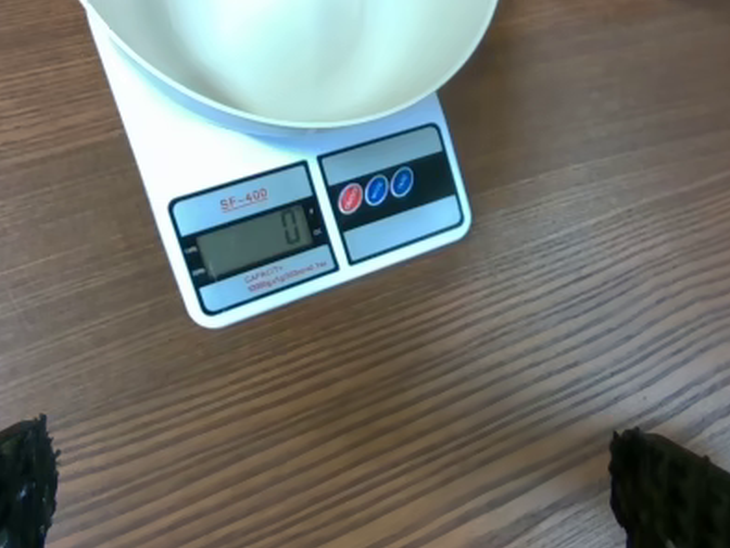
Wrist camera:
Input: If the picture stays fixed, which way must the frame move to put the display in the centre, left or right?
Output: left
Input: If this image were projected onto a see-through screen, is the display on the left or right for viewers on the projector's side?
Output: left
